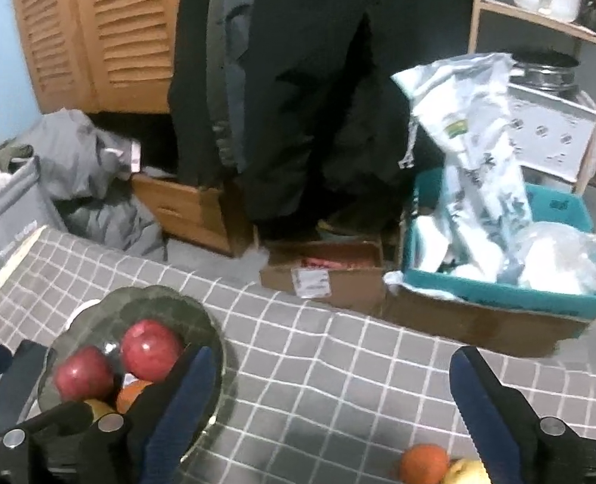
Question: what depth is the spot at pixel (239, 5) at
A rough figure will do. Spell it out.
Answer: nineteen inches

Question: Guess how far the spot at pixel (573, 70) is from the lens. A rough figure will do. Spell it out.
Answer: twenty-two inches

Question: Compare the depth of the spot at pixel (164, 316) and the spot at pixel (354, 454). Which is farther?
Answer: the spot at pixel (164, 316)

